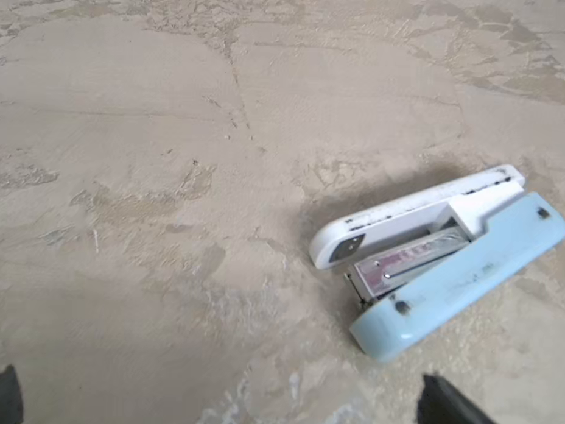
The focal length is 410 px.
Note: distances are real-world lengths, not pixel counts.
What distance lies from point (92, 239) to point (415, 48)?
0.796 feet

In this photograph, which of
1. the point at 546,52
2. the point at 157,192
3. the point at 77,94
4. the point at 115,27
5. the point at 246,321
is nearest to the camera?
the point at 246,321

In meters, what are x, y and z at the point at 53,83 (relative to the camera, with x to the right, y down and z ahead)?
(-0.144, -0.075, 0.231)

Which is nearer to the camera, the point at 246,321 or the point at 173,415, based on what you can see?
the point at 173,415

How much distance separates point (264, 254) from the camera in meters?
0.20

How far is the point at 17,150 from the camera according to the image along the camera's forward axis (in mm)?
203

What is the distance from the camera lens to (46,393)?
5.94 inches

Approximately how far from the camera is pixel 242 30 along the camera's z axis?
0.926 ft

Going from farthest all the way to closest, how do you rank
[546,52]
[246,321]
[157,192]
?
[546,52]
[157,192]
[246,321]

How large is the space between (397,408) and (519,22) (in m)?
0.29

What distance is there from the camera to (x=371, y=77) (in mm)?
272

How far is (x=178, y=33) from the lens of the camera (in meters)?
0.27

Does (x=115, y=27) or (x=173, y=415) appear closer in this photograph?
(x=173, y=415)

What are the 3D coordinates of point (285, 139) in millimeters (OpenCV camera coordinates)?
(0, -40, 234)

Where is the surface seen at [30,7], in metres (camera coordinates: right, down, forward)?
(-0.188, -0.142, 0.267)

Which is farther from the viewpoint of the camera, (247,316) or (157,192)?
(157,192)

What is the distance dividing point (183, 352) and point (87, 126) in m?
0.13

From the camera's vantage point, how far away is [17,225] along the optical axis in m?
0.18

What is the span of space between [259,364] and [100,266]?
8.0 cm

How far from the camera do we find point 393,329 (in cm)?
15.8

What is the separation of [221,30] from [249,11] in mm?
31

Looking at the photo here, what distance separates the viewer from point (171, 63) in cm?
25.5
